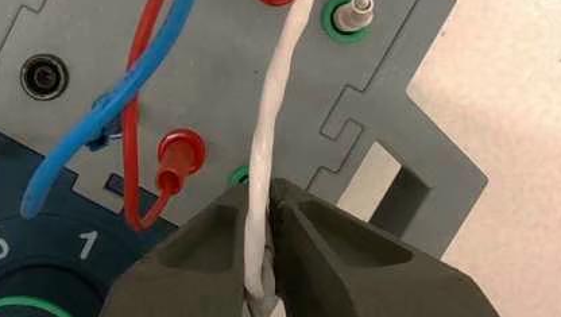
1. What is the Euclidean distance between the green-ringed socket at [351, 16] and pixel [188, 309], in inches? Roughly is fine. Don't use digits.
Four inches
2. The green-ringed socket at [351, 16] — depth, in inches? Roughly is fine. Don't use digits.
Six inches
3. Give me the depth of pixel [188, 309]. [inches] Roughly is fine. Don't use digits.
Three inches
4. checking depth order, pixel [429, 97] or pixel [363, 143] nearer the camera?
Pixel [363, 143]
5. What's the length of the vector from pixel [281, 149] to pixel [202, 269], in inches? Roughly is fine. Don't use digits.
Three inches
